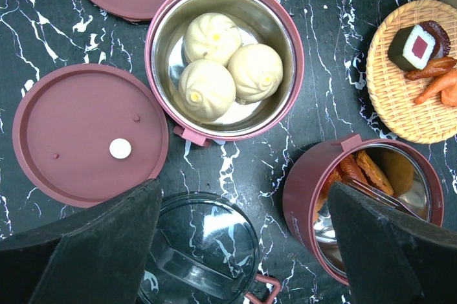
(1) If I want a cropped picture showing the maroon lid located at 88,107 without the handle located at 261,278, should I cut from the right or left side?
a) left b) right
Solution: b
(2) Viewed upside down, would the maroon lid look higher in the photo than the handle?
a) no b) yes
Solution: a
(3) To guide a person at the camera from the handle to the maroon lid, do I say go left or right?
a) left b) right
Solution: a
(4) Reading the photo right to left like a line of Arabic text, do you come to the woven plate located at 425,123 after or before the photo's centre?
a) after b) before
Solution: b
